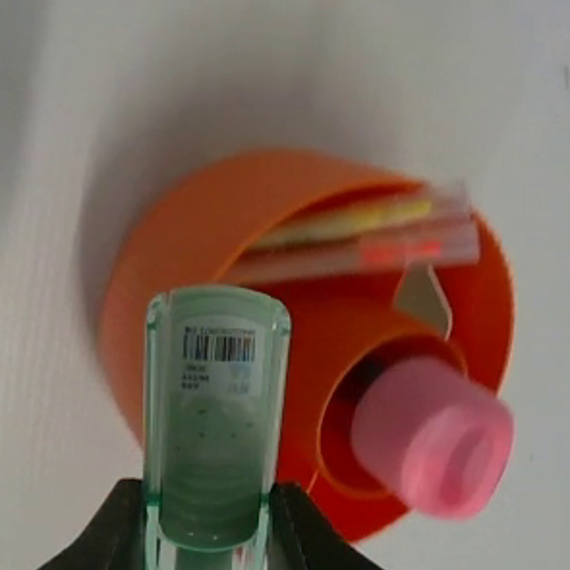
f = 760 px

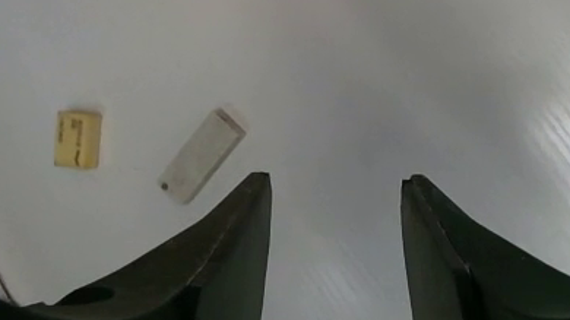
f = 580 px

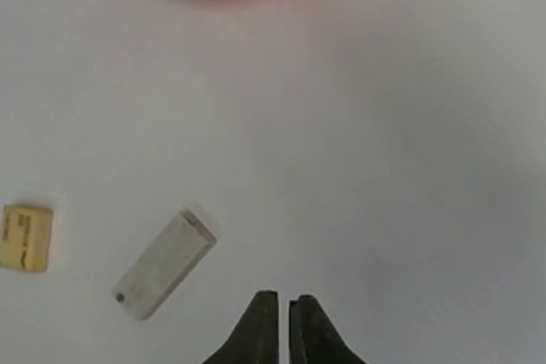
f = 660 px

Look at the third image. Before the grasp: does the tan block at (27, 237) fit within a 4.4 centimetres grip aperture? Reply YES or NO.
YES
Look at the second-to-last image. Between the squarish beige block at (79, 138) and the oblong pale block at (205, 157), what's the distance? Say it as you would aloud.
Eight centimetres
